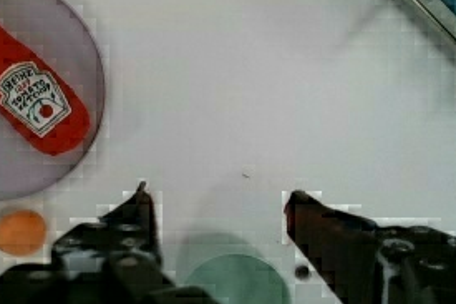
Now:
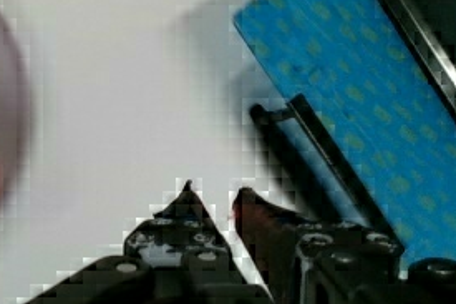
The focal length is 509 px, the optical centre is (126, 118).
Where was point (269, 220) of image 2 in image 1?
on the gripper
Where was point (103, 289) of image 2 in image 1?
on the gripper
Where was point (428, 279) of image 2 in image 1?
on the gripper
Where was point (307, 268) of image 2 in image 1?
on the gripper
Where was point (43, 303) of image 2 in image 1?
on the gripper
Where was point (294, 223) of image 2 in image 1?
on the gripper
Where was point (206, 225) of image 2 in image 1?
on the gripper
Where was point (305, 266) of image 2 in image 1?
on the gripper
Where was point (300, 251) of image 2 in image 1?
on the gripper
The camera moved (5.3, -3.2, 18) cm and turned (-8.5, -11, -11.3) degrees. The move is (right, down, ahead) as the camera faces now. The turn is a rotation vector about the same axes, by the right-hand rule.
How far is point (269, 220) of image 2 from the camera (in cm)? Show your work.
Match in image 1: it moves with the camera, so can't triangulate
Estimated depth ≈ 14.8 cm
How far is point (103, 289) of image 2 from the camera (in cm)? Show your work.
Match in image 1: it moves with the camera, so can't triangulate
Estimated depth ≈ 9.7 cm
